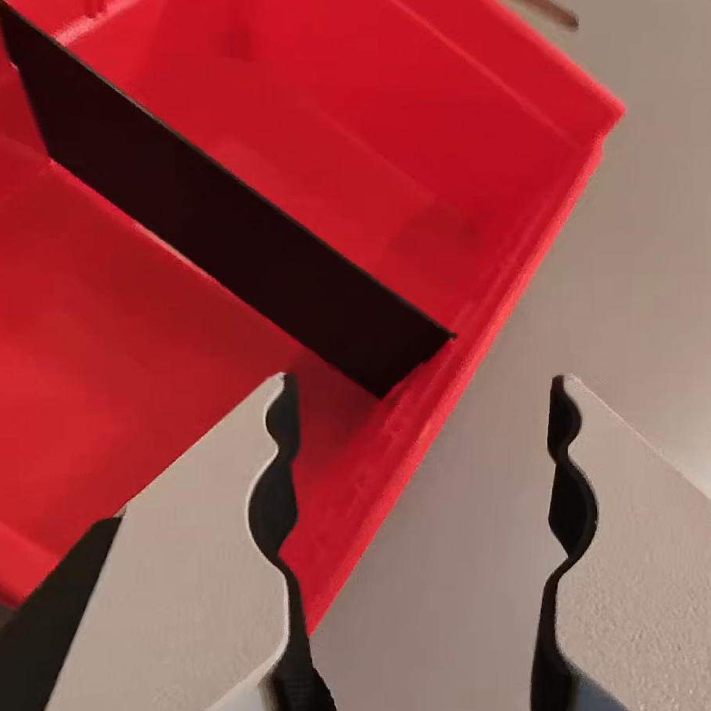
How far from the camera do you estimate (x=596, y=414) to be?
112 mm

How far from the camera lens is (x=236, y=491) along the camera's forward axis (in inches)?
3.87

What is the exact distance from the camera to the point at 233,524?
91mm

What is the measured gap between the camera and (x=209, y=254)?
292 millimetres

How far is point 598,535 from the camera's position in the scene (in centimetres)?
8.3

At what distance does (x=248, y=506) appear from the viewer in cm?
9.5
